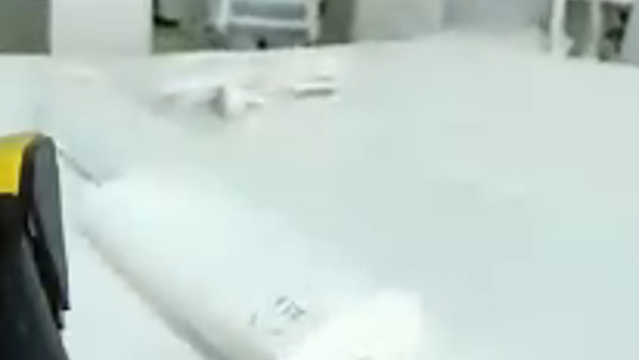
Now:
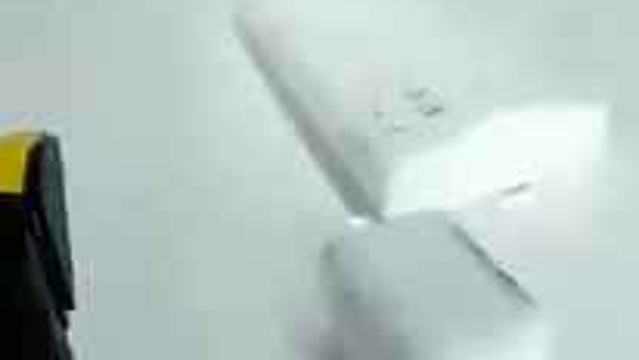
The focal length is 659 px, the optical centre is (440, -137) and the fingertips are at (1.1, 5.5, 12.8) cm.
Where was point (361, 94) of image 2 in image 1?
[232, 306]
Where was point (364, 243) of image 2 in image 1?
out of view
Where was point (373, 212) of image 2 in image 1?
out of view
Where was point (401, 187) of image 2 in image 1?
out of view
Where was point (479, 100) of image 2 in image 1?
[330, 306]
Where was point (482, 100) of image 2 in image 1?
[332, 306]
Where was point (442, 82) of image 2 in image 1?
[291, 288]
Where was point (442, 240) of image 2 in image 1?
out of view
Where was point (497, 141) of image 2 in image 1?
[351, 334]
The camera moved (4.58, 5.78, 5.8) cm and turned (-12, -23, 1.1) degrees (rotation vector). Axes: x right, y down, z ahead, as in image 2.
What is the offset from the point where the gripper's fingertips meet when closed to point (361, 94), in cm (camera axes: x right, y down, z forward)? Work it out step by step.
Same point in image 1: (232, 306)
Lens distortion: too large to triangulate
Estimated depth ≈ 22.8 cm
Right of the camera ≈ -2.9 cm
Down from the camera ≈ 8.4 cm
From the fingertips = (right, down, depth) - fingertips = (-2.9, 8.4, 22.8) - (1.1, 5.5, 12.8) = (-4.0, 2.9, 10.0) cm
Between the fingers? no
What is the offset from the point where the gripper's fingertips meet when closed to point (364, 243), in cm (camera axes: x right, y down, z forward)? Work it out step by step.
Same point in image 1: out of view, so can't triangulate
Estimated depth ≈ 13.3 cm
Right of the camera ≈ -1.7 cm
Down from the camera ≈ 8.8 cm
From the fingertips = (right, down, depth) - fingertips = (-1.7, 8.8, 13.3) - (1.1, 5.5, 12.8) = (-2.8, 3.3, 0.5) cm
Between the fingers? no
